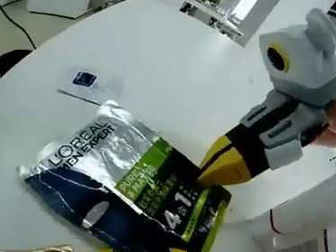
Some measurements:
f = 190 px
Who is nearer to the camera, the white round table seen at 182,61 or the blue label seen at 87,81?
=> the blue label
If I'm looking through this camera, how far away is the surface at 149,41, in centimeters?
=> 36.2 cm
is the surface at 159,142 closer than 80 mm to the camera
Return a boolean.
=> false
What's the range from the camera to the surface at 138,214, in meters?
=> 0.125 m
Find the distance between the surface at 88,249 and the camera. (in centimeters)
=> 9.7 cm
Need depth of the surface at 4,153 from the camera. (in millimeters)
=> 107 mm
